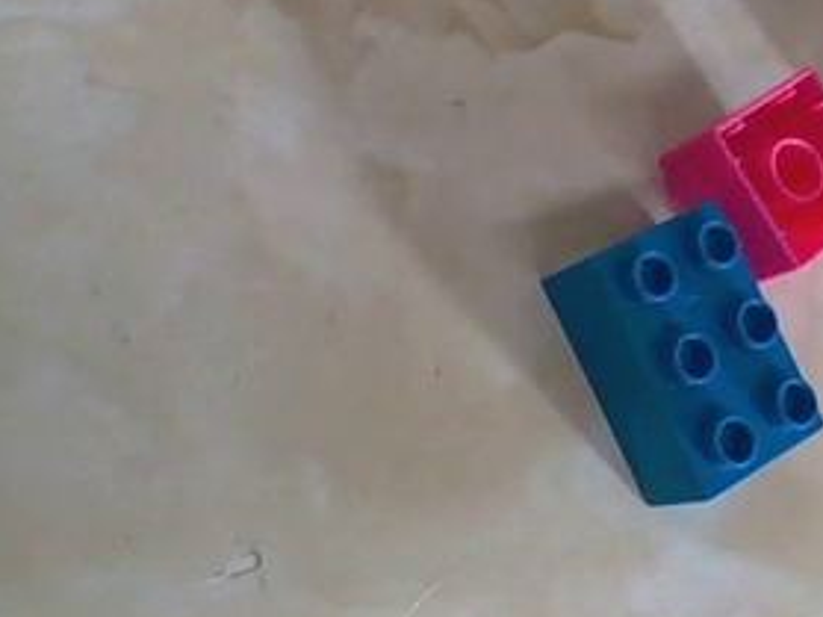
1. Which way, up or down in the image, would the pink lego at column 789, row 172 have to slide to end up at the blue lego at column 703, row 394?
down
2. Is the blue lego at column 703, row 394 too wide to fit between gripper fingers that open to 2.8 inches?
No
3. Which way does the pink lego at column 789, row 172 need to move, left or right, to be horizontally centred in the photo?
left
4. Which horizontal direction must the blue lego at column 703, row 394 itself travel to be centred in the picture?
left
